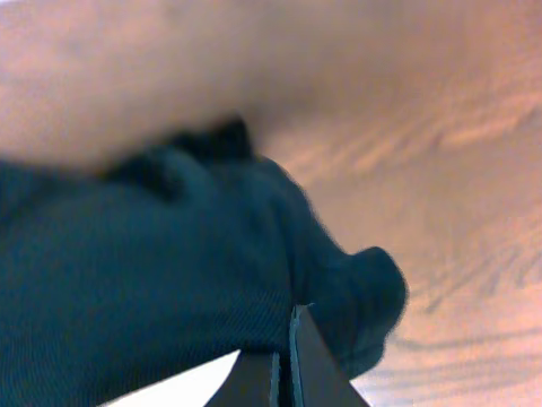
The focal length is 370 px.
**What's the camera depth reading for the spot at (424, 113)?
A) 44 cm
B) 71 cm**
A

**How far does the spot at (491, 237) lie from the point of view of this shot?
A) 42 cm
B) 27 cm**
A

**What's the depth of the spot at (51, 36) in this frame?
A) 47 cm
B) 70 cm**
A

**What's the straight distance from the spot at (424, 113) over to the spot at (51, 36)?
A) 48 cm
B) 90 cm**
A

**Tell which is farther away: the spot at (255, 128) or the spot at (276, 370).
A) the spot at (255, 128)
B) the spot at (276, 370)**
A

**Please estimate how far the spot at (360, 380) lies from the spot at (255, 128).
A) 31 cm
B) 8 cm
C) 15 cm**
A

